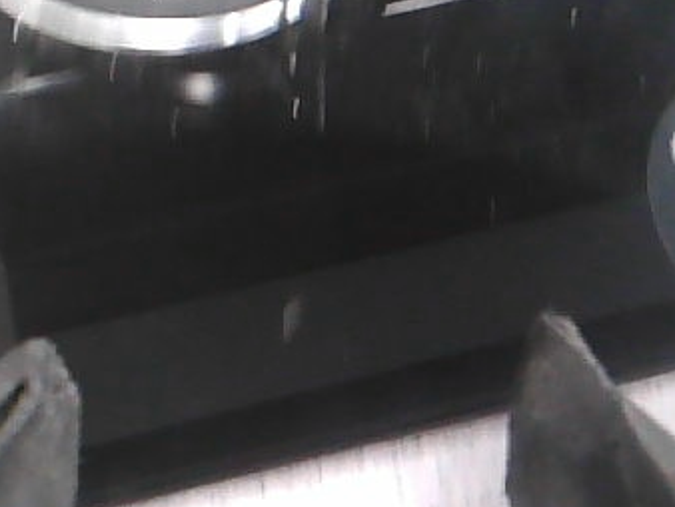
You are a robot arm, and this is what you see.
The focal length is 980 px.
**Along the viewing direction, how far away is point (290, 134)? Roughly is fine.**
roughly 13 in

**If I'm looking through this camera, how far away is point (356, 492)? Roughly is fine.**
roughly 11 in

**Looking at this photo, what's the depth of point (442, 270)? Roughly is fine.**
roughly 12 in

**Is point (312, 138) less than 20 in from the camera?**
yes

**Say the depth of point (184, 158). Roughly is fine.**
roughly 13 in

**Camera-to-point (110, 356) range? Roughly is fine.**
roughly 12 in

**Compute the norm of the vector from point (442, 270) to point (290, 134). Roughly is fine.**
roughly 3 in

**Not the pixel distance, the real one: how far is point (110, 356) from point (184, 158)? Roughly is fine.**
roughly 3 in

